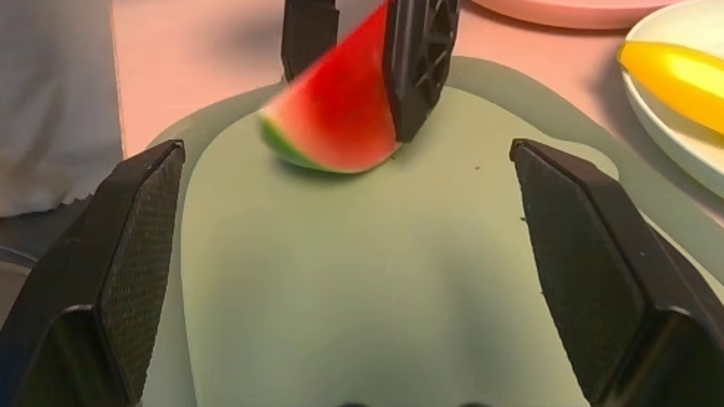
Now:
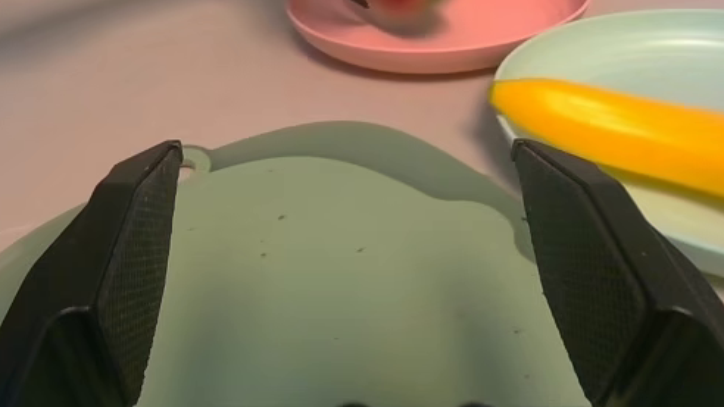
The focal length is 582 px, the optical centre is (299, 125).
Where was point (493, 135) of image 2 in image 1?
[615, 91]
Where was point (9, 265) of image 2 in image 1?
[184, 134]
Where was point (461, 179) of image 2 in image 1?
[577, 125]
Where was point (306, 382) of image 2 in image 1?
[425, 260]
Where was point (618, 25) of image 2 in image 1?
out of view
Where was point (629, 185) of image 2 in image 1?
out of view
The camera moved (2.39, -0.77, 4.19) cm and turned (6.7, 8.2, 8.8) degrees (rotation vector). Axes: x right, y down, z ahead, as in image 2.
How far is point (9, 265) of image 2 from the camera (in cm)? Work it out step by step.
Match in image 1: (184, 134)
Lens distortion: small
Without the rotation = (184, 134) rotated by (-6.7, -8.2, -8.8) degrees = (101, 229)
Parallax in x = 101 - 9 = 92 px
Pixels from centre = 101 - 299 = -198 px
Depth = (focal length × move right - pixels from centre × move ahead) / parallax = (582 × 2.39 - (-198) × 4.19) / 92 = (1390.98 - (-829.62)) / 92 = 2220.6 / 92 = 24.1 cm
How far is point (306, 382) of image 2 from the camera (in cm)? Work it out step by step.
Match in image 1: (425, 260)
Lens distortion: small
Without the rotation = (425, 260) rotated by (-6.7, -8.2, -8.8) degrees = (367, 315)
Parallax in y = 315 - 382 = -67 px
Pixels from centre = 315 - 125 = 190 px
Depth = (focal length × move down - pixels from centre × move ahead) / parallax = (582 × (-0.77) - 190 × 4.19) / (-67) = (-448.14 - 796.1) / (-67) = -1244.24 / (-67) = 18.6 cm
